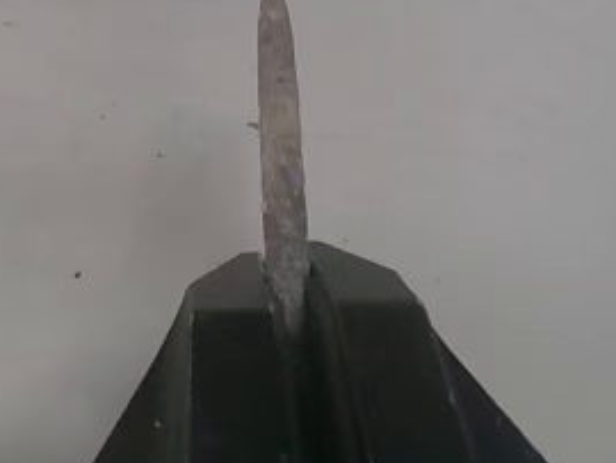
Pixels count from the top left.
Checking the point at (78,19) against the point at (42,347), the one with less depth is the point at (42,347).
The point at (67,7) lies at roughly 15.2 centimetres from the camera.
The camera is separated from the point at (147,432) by 7.0 centimetres.
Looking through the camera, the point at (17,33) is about 14.8 centimetres away.
